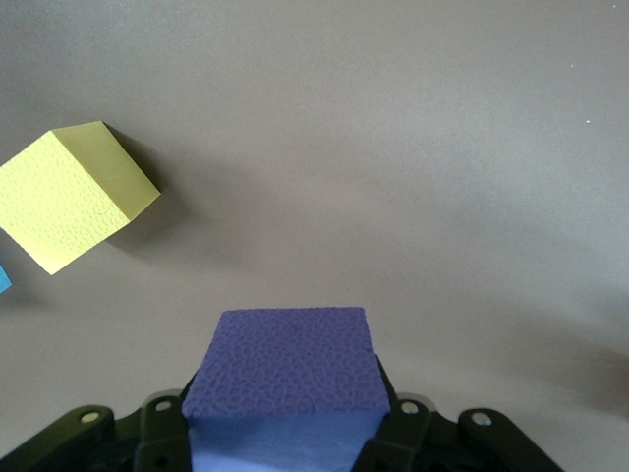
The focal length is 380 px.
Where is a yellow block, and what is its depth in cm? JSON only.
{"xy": [73, 187], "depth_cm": 20.3}
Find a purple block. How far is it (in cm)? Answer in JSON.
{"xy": [287, 395], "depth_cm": 10.8}
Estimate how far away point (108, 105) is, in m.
0.247
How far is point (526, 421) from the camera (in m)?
0.392
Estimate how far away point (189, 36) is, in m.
0.236
